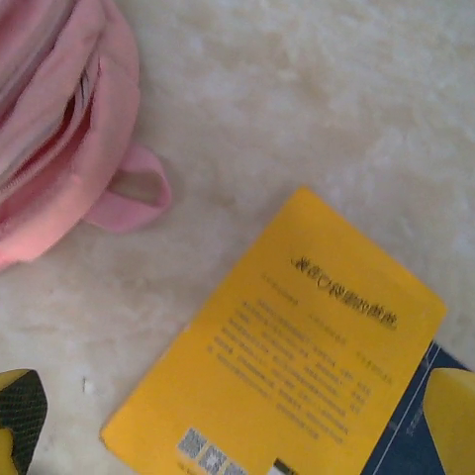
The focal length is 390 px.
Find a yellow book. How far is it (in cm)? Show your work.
Position in the image: (302, 346)
Endpoints: (199, 312), (371, 453)
Apparent size = sqrt((371 - 199)^2 + (453 - 312)^2) = 222 px
Real size ≈ 14.1 cm
Depth = focal length * real size / apparent size = 390 * 14.1 / 222 = 24.8 cm
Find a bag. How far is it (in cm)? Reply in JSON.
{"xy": [5, 128], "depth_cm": 18.5}
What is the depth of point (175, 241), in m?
0.272
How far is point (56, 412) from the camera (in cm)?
23.0
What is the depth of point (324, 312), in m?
0.261
